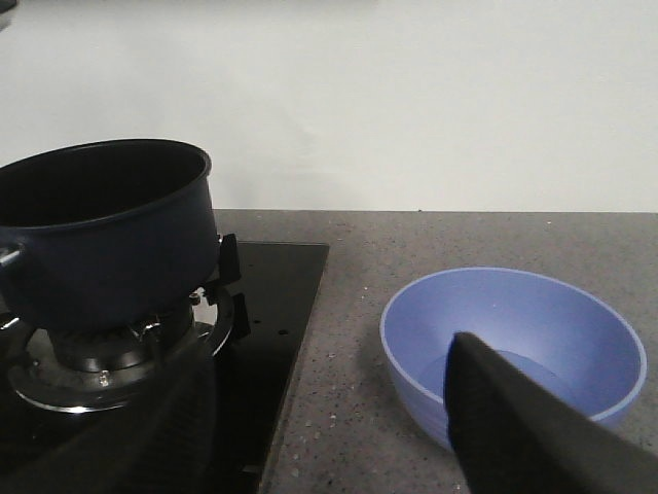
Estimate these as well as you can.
Prompt: Quick check: fingertips to the blue bowl near <565, 339>, along the approach axis, how far?
Response: Roughly 197 mm

Prompt: Which direction and how far sideways to align the fingertips with the blue bowl near <565, 339>?
Response: Right 160 mm

